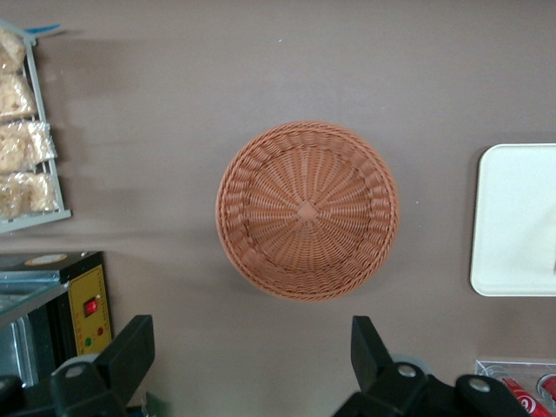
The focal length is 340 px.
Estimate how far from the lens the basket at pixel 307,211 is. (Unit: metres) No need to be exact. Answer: roughly 0.59 m
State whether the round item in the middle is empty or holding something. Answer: It is empty.
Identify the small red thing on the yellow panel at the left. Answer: It looks like a power switch.
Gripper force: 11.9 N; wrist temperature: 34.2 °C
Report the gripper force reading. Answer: The gripper force is 11.9 N.
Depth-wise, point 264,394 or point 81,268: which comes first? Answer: point 81,268
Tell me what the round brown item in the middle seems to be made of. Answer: It seems to be made of woven wicker or a similar material.
